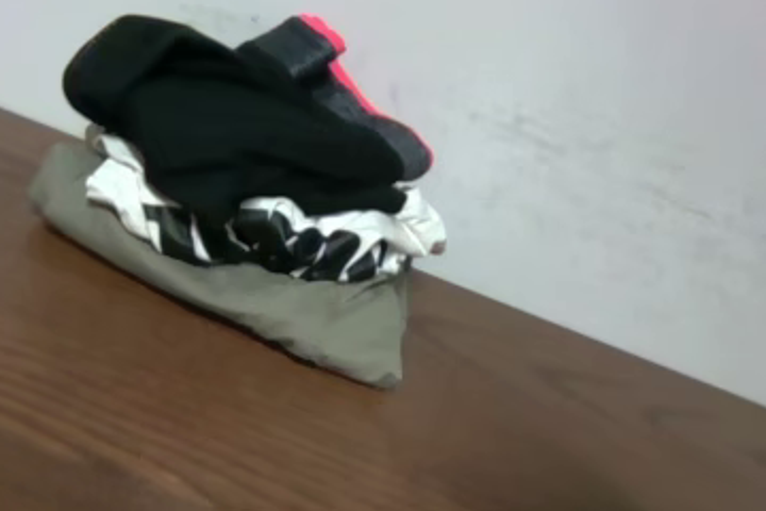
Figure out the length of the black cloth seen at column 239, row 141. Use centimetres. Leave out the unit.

19.3

